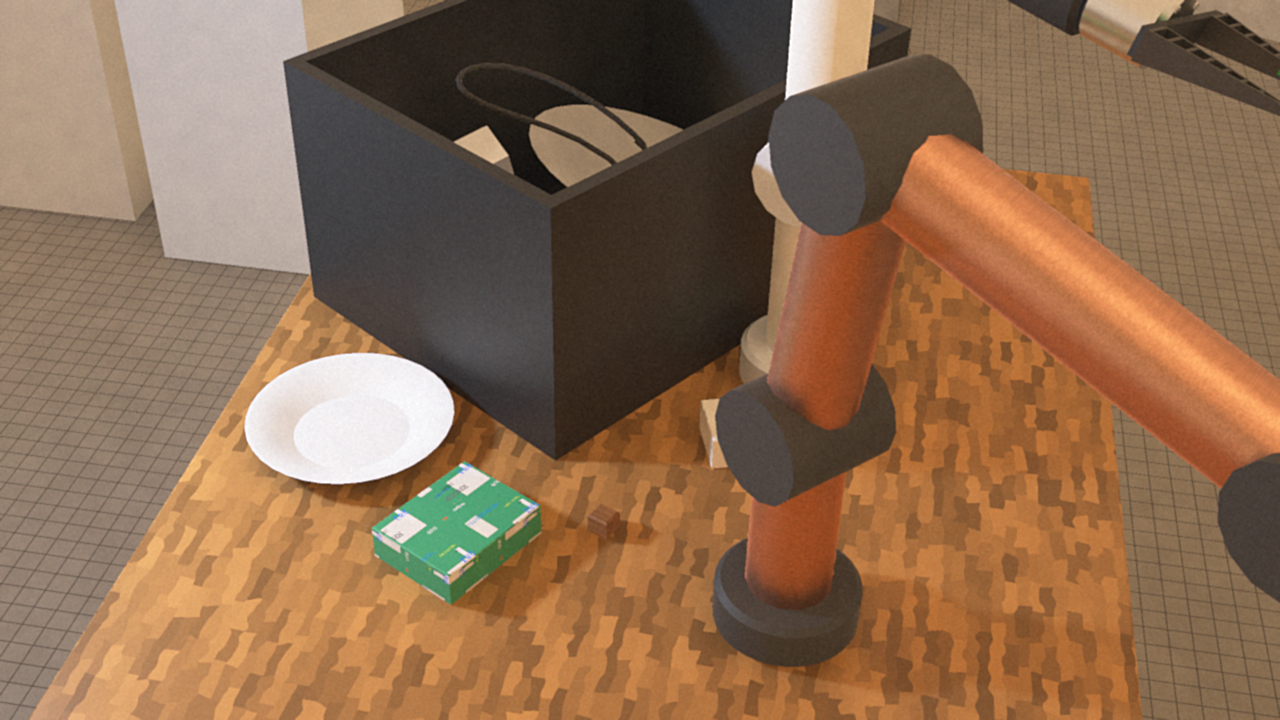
(1) Give an estimate of the distance between the box at x=457, y=531 and the surface at x=718, y=118.
(A) 35.2 cm (B) 70.0 cm
Solution: A
(2) Of the surface at x=1142, y=125 and the plate at x=349, y=418, which is a longer way from the camera?
(A) the plate at x=349, y=418 (B) the surface at x=1142, y=125
Solution: B
(3) At what distance from the camera does the block at x=603, y=521 appear?
(A) 108.7 cm (B) 53.7 cm
Solution: A
(4) Tell me the distance between the camera and the surface at x=767, y=639.
(A) 161.6 cm (B) 98.8 cm
Solution: B
(5) How far into the scene is the box at x=457, y=531, counting from the camera?
(A) 105.9 cm (B) 39.0 cm (C) 64.2 cm
Solution: A
(6) If I drew a straight line from the block at x=603, y=521 to the surface at x=741, y=278, how long would it be?
(A) 25.8 cm (B) 12.1 cm (C) 5.7 cm
Solution: A
(7) Report the depth value at the surface at x=744, y=499.
(A) 113.2 cm (B) 243.0 cm
Solution: A
